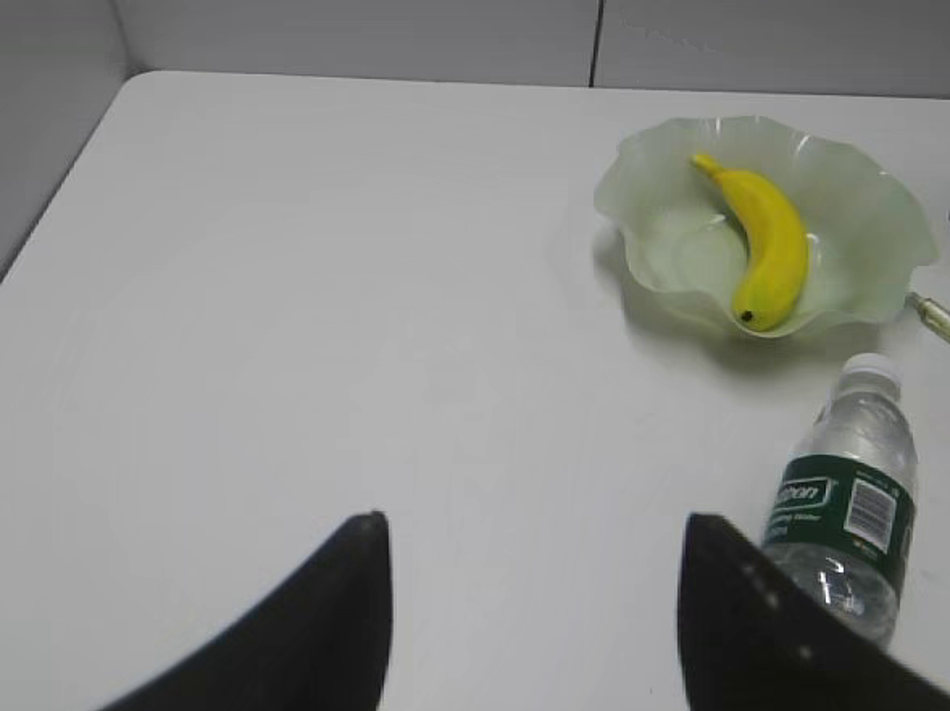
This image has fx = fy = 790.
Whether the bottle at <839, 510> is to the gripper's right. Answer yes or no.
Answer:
yes
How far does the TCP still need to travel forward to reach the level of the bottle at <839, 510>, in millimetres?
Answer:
207 mm
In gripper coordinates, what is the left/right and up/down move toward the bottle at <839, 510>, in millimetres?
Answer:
right: 139 mm; down: 114 mm
